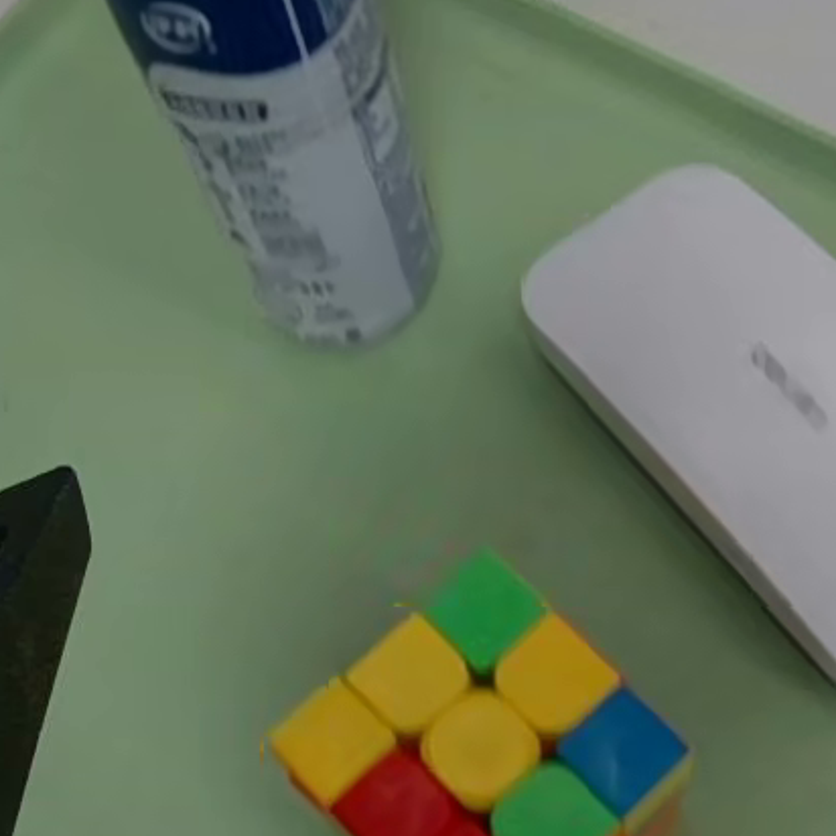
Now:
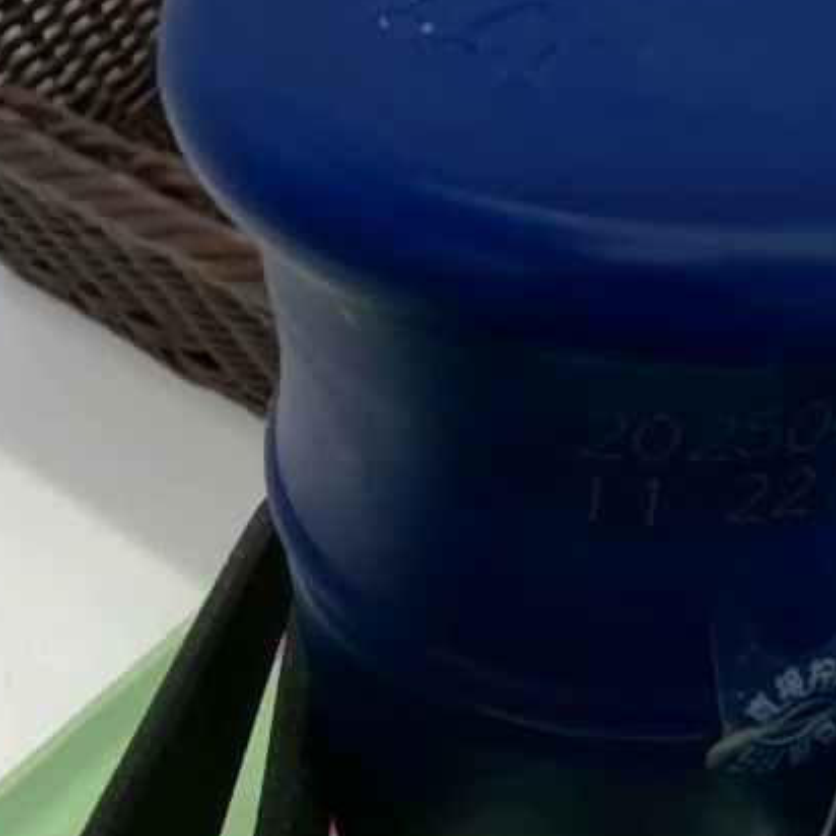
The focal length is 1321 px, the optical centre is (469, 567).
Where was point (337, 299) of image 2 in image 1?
moved
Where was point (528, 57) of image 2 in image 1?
out of view
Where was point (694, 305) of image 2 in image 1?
out of view
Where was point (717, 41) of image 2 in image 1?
out of view
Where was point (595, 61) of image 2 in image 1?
out of view
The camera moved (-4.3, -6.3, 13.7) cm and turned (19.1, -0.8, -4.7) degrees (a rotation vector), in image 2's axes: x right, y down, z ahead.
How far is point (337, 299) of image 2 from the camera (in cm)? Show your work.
Match in image 1: it moved, so can't triangulate
Depth ≈ 7.2 cm
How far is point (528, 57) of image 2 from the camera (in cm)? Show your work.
Match in image 1: out of view, so can't triangulate
Depth ≈ 7.1 cm
